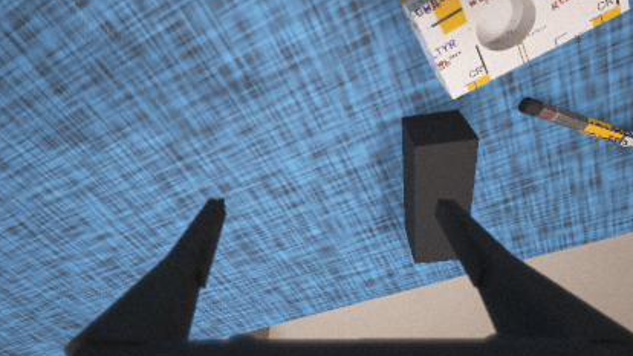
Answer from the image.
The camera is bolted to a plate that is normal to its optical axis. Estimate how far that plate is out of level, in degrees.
37°
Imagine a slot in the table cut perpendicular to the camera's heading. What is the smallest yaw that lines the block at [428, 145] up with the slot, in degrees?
81°
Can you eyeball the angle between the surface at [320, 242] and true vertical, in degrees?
90°
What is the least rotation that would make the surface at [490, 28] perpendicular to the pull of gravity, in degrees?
0°
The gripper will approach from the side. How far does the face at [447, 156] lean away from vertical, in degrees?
90°
